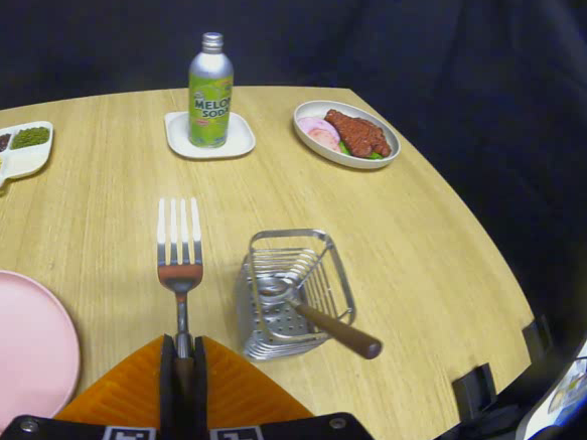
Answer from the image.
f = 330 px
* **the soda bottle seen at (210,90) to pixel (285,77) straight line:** 16.4 inches
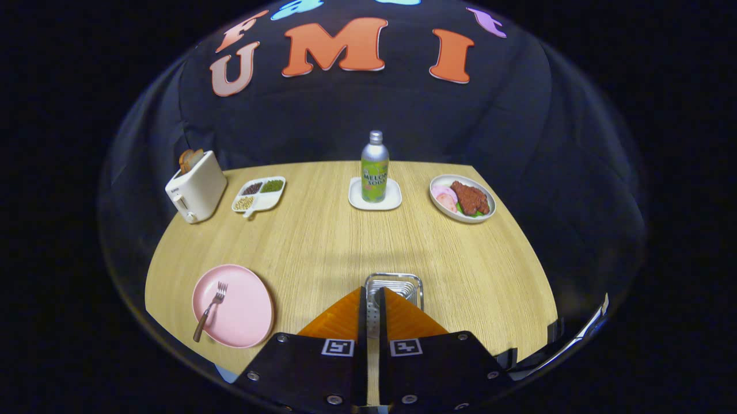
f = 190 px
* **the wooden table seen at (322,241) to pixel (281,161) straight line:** 21.4 inches
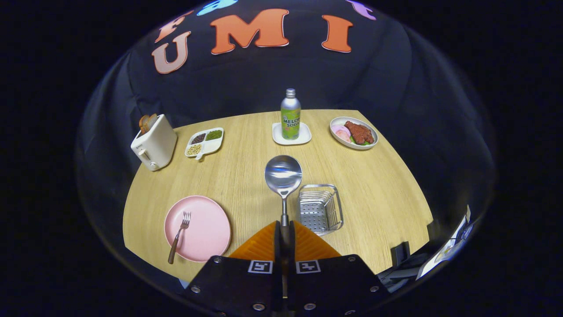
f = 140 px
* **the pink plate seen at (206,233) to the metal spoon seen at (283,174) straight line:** 10.6 inches
